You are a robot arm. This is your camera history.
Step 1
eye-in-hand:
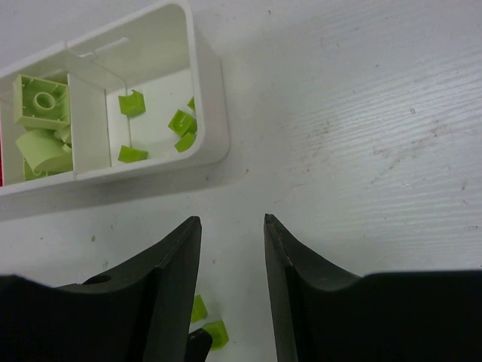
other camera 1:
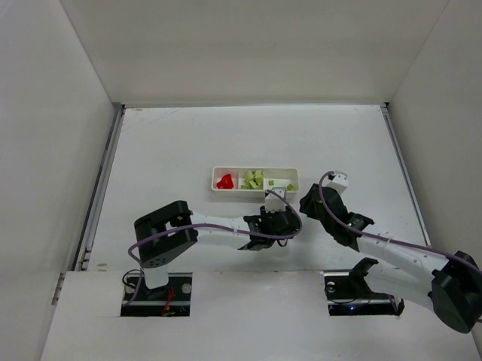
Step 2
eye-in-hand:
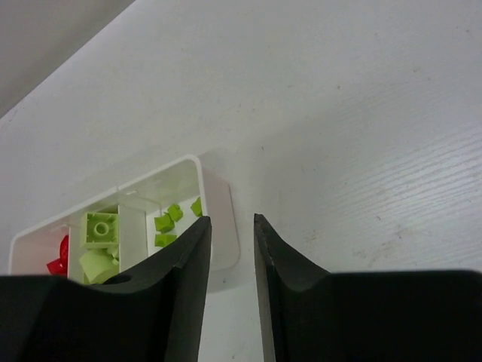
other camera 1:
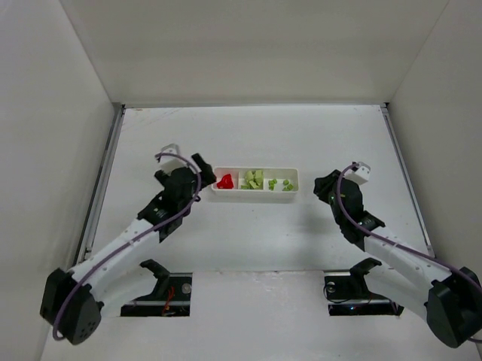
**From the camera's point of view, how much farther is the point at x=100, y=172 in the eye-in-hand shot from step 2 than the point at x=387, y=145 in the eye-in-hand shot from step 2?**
18.1 centimeters

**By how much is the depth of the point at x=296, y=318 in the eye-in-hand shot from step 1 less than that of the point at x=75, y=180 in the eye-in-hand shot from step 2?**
37.5 centimeters

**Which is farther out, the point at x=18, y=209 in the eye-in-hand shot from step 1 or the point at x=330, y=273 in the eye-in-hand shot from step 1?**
the point at x=18, y=209 in the eye-in-hand shot from step 1

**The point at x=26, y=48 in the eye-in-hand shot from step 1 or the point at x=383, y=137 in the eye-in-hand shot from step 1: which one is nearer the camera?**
the point at x=383, y=137 in the eye-in-hand shot from step 1

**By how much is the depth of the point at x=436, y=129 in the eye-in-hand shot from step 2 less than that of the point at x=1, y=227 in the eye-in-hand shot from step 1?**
10.4 centimeters

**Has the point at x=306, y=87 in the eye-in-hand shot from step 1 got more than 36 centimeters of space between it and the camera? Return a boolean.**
false

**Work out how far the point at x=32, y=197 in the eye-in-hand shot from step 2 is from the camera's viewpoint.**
49.1 centimeters

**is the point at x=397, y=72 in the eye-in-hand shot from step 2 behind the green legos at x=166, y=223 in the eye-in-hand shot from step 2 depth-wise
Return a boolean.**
false

